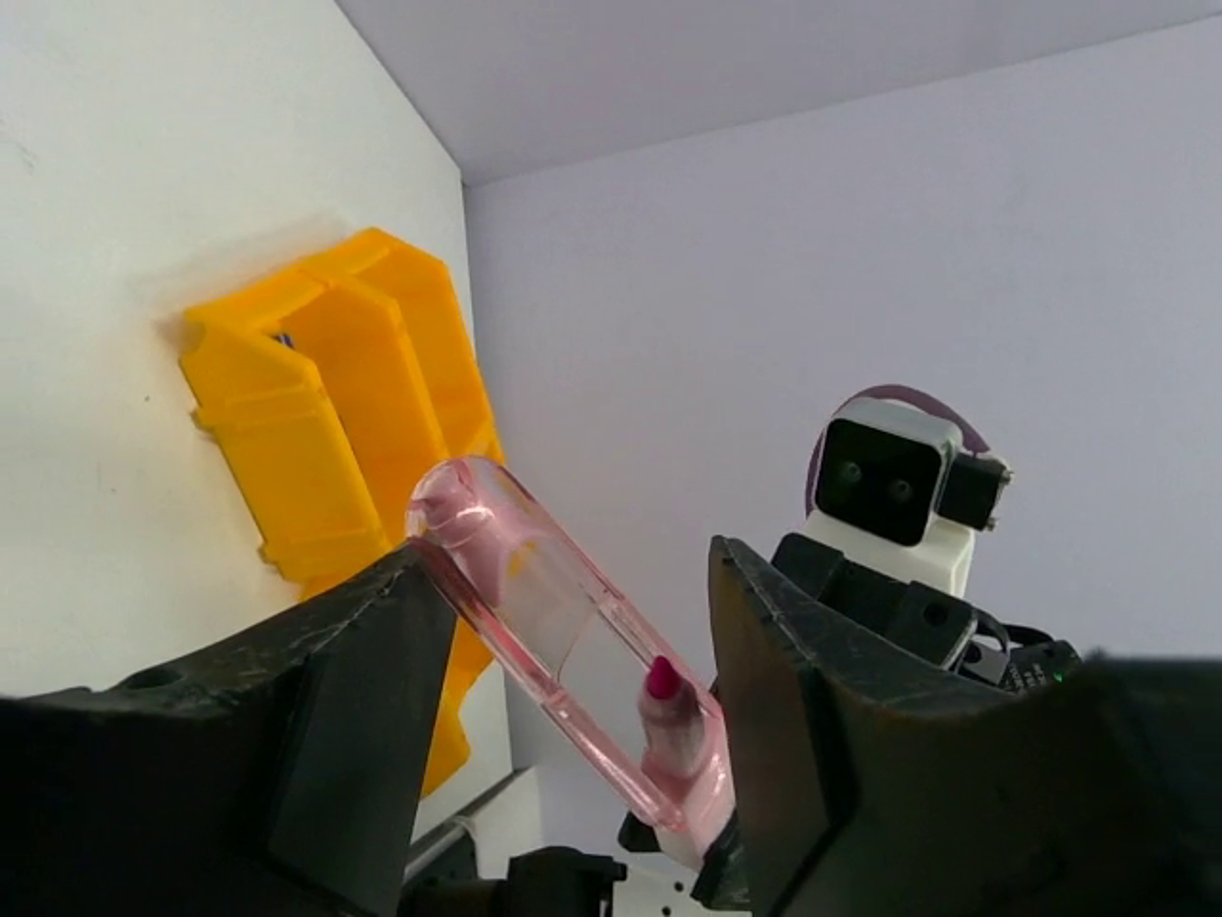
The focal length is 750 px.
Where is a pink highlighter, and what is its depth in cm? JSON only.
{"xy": [499, 554], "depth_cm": 13.5}
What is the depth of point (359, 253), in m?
0.533
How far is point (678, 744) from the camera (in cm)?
13.4
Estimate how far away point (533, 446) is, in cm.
88.0
